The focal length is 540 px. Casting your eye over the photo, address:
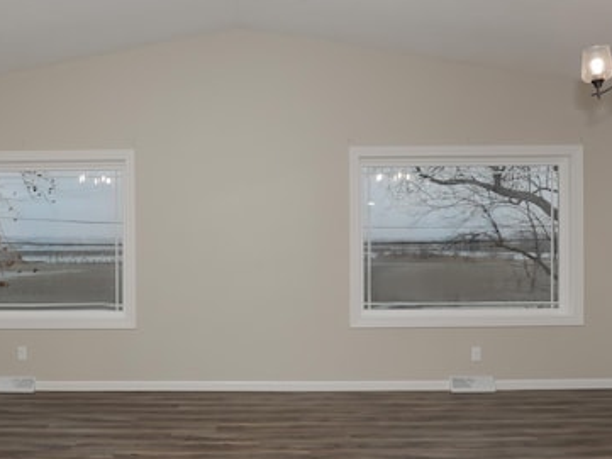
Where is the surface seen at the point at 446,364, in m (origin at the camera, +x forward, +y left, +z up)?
(4.64, -1.14, -1.11)

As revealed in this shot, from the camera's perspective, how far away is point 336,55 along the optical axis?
4.50 meters

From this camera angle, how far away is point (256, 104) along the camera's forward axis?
14.6 ft

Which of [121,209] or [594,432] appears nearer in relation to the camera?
[594,432]

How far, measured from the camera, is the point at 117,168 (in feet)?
14.7

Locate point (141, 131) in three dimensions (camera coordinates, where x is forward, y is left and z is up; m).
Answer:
(4.39, 1.39, 0.83)

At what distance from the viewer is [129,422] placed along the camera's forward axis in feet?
12.1

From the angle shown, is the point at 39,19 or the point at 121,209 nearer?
the point at 39,19

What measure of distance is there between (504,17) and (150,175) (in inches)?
114

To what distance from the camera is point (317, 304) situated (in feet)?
14.8

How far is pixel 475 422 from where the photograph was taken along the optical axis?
12.7ft

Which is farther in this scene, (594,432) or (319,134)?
(319,134)

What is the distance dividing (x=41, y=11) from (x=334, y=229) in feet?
8.93

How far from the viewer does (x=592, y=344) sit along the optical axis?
187 inches

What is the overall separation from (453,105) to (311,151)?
4.09 ft

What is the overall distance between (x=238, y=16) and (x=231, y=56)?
38 centimetres

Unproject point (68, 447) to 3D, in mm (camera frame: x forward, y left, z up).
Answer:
(3239, 1469, -1348)

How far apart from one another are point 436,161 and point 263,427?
258cm

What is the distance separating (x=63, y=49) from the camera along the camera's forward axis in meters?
4.11

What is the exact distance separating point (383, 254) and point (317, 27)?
1.97 m

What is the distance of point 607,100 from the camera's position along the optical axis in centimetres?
470
